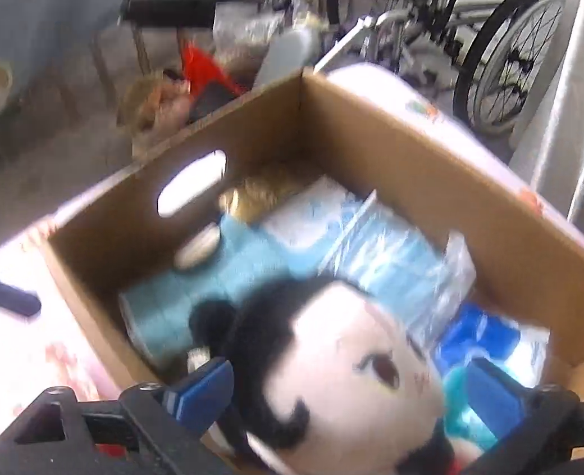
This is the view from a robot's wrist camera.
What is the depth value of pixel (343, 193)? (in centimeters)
approx. 42.5 centimeters

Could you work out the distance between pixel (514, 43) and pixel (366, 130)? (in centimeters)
approx. 81.9 centimeters

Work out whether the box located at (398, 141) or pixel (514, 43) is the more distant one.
pixel (514, 43)

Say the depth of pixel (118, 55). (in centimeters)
approx. 134.6 centimeters

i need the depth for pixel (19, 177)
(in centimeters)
approx. 125.8 centimeters

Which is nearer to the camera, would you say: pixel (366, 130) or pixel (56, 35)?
pixel (366, 130)

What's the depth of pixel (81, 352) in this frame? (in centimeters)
approx. 36.5 centimeters

